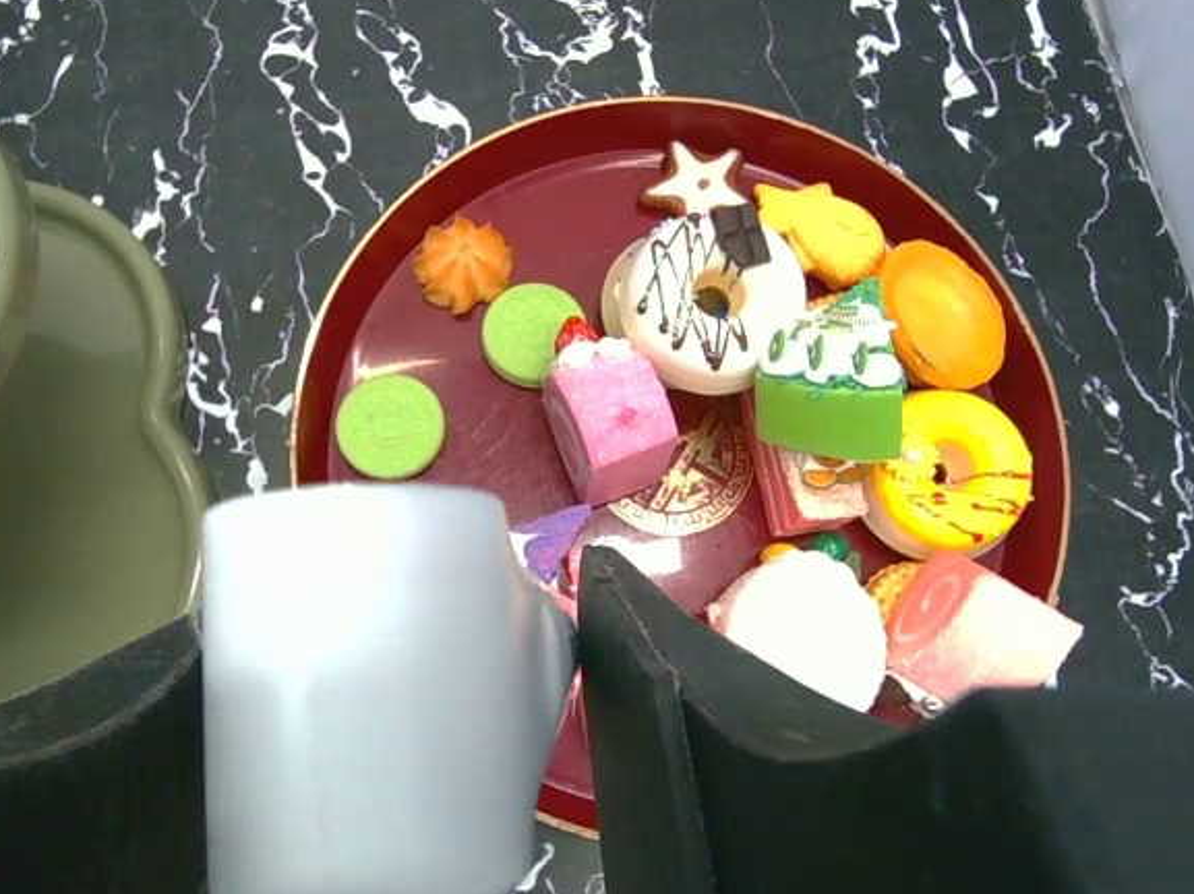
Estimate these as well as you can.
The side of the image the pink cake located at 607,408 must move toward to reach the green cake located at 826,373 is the right.
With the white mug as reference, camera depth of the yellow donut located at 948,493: farther.
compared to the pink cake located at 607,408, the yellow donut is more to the right in this shot.
